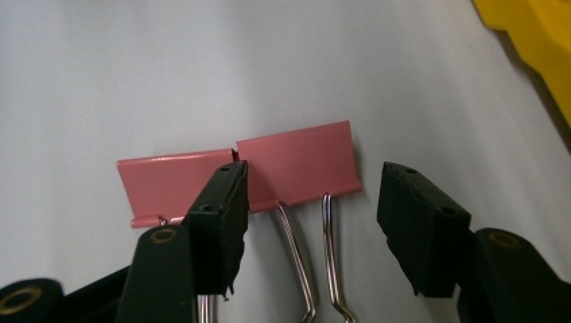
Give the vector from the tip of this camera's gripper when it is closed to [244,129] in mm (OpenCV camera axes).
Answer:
(-27, -20, 15)

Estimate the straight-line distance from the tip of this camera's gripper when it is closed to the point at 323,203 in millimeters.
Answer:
12

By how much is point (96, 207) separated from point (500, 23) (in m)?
0.191

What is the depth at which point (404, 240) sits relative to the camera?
8.0 centimetres

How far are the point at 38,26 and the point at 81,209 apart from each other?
9.5 centimetres

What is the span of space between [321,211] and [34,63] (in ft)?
0.486

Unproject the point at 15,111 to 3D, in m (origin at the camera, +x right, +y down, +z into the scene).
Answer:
(-0.120, -0.022, 0.129)

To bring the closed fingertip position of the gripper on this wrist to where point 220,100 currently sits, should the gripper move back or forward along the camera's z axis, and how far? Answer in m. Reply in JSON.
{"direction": "forward", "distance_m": 0.019}

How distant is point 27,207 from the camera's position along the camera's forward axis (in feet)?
0.387

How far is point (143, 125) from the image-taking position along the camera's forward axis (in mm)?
128

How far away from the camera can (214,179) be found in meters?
0.080

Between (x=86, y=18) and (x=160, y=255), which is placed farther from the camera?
(x=86, y=18)

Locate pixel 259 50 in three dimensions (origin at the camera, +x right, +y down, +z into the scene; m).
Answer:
(-0.012, -0.052, 0.138)

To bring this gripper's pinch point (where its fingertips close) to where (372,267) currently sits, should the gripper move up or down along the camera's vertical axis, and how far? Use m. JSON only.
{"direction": "down", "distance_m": 0.034}

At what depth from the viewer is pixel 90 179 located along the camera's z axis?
0.397 feet

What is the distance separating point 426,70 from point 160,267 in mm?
134

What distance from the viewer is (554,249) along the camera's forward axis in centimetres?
11.3

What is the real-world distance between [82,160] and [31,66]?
5.6 centimetres

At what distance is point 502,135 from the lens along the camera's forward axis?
0.412ft

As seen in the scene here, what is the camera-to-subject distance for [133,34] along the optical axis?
14.0 cm

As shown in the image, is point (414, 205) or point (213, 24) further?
point (213, 24)

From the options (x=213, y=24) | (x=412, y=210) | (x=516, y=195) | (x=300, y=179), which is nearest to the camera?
(x=412, y=210)

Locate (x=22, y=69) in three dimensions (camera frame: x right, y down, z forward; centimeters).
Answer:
(-12.2, -4.3, 13.5)

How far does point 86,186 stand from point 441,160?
148 millimetres

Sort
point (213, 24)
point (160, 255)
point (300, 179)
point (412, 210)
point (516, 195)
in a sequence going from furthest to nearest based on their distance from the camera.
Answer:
point (213, 24) → point (516, 195) → point (300, 179) → point (412, 210) → point (160, 255)

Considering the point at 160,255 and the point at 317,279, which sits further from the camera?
the point at 317,279

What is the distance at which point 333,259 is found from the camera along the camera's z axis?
11.1 cm
